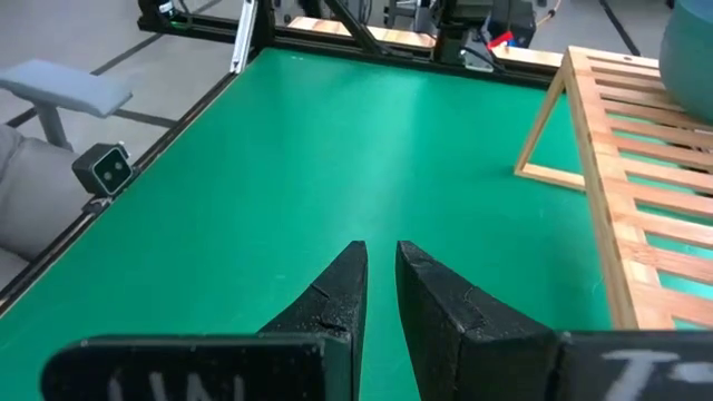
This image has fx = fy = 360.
Prompt: Point column 466, row 103 closer than point column 452, row 338? Answer in JSON.
Response: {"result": false}

Prompt: I'd like the distance from the camera to point column 28, row 50. (Unit: centimetres) Answer in JSON.
Response: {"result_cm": 252.3}

Prompt: I want to know how far point column 96, row 281 is from the camera. (Unit: centimetres) Answer in JSON.
Response: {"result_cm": 34.6}

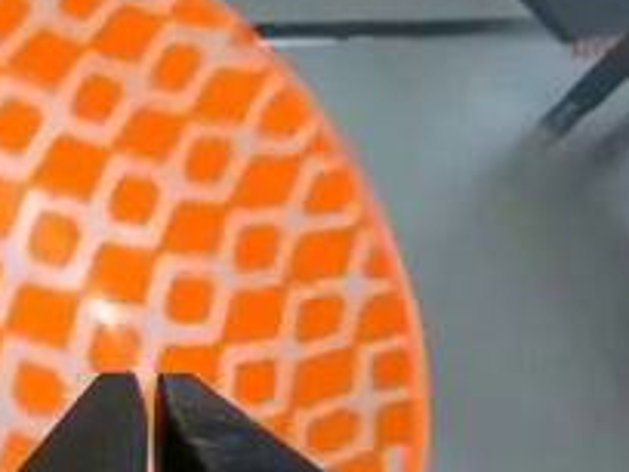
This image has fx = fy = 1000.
Prompt: Point column 377, row 128 closer than point column 612, row 158? Answer in JSON.
Response: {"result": true}

Prompt: I'd like the distance from the camera to point column 584, row 158. (Unit: centimetres) Answer in JSON.
Response: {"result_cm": 285.5}

Prompt: I want to know how far point column 470, row 399 is from the camera. (Unit: centimetres) Answer in JSON.
Response: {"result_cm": 199.3}

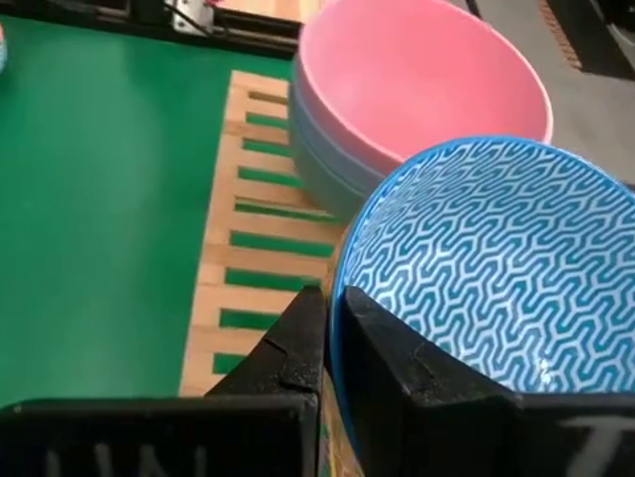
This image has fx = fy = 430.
Prompt: Point column 613, row 146 closer than point column 379, row 56? Answer in JSON.
Response: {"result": false}

Prompt: I'd like the distance from the camera to point column 467, row 337. (Unit: centimetres) Answer in JSON.
Response: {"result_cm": 15.6}

Prompt: I want to know how far point column 430, row 223 is from the camera. (Unit: centimetres) Answer in JSON.
Response: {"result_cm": 15.1}

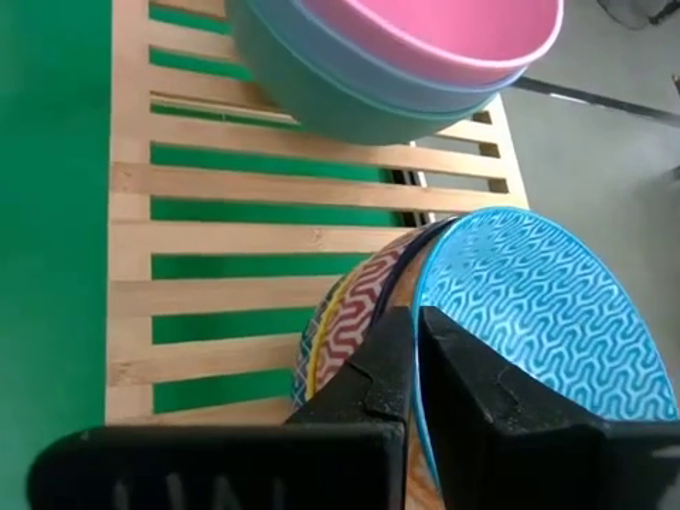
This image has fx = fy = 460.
Prompt: Point column 173, row 238 closer than point column 546, row 98? Answer in JSON.
Response: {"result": true}

Prompt: I'd like the distance from the camera to point column 471, row 488. (Unit: centimetres) Answer in JSON.
Response: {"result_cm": 6.9}

Prompt: I want to know how far point column 437, row 152 is from the camera. (Unit: centimetres) Answer in JSON.
Response: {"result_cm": 29.4}

